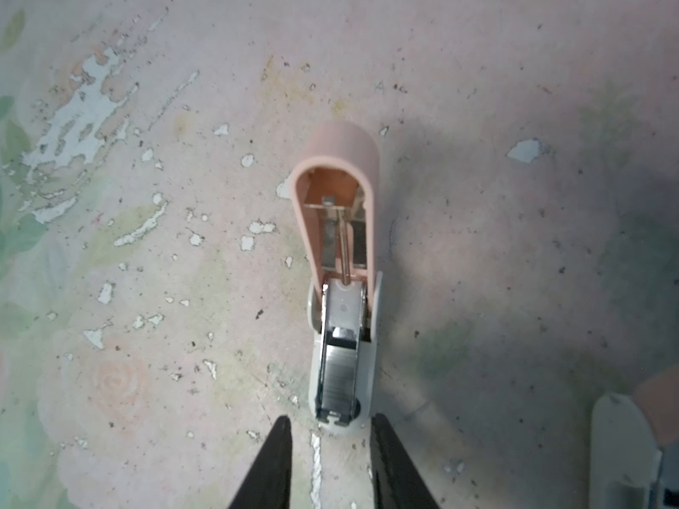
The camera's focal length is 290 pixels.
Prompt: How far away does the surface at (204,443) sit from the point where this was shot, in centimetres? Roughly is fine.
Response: 14 cm.

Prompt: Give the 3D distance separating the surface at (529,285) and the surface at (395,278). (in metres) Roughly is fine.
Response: 0.05 m.

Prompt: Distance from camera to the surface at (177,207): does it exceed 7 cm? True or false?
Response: True.

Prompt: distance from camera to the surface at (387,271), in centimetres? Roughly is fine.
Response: 13 cm.

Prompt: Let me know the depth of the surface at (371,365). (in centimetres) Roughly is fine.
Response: 12 cm.

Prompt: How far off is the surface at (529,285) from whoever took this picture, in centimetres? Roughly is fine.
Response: 12 cm.

